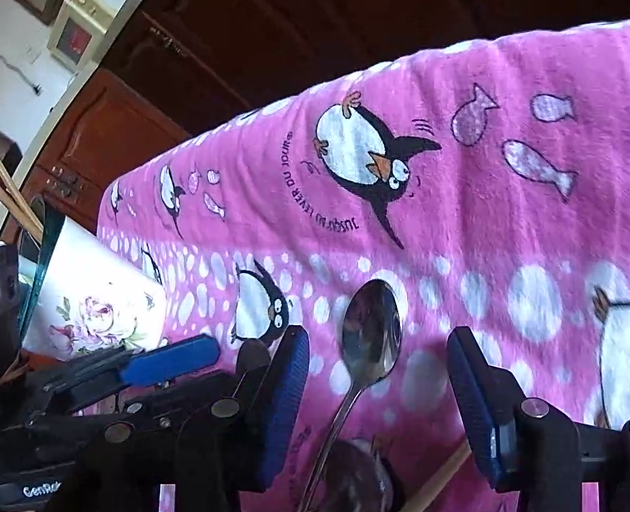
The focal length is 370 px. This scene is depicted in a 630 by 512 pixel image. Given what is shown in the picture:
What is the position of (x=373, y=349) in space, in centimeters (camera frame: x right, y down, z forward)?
(2.3, 3.8, 14.5)

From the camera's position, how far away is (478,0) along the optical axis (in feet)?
1.83

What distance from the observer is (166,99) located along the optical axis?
1194 mm

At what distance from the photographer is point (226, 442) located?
71mm

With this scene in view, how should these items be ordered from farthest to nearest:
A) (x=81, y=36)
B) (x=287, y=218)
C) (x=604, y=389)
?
1. (x=81, y=36)
2. (x=287, y=218)
3. (x=604, y=389)

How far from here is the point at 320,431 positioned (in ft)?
0.49

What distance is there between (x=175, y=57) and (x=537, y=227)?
1171 millimetres

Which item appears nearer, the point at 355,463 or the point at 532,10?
the point at 355,463

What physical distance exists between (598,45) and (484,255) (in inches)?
3.16

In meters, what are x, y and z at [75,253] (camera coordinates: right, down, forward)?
(-0.181, 0.000, 0.240)

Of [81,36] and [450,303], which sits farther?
[81,36]

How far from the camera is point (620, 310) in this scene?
8.0 centimetres

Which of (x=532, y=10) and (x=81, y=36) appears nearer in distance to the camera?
(x=532, y=10)

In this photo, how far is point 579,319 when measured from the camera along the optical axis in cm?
9.0

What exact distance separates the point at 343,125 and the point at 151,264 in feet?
0.88

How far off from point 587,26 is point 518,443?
0.401 ft

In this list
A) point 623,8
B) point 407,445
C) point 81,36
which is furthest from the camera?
point 81,36

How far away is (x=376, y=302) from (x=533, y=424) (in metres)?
0.09

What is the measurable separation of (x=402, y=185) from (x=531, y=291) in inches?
2.37

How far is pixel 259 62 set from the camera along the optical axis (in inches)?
36.46

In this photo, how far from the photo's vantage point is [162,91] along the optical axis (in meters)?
1.16

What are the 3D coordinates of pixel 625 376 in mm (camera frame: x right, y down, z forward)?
(87, 37, 76)

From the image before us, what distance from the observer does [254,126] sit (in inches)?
7.60
